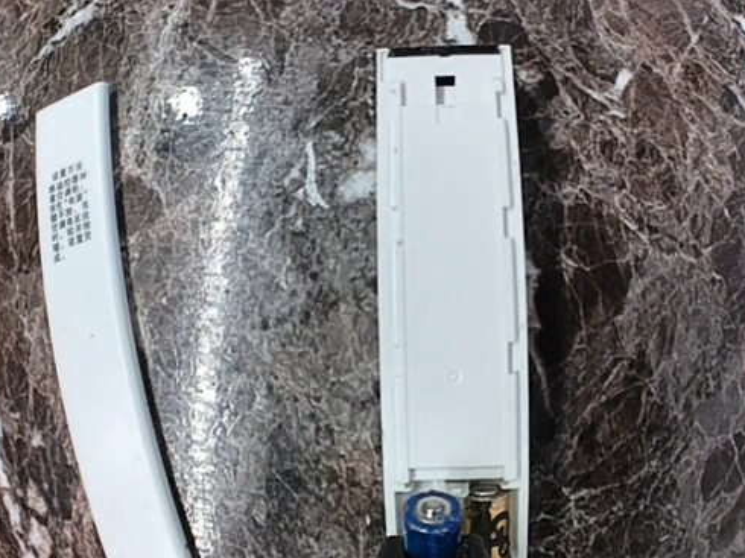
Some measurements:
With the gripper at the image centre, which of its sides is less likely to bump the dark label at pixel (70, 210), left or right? right
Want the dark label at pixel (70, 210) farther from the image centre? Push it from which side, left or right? right
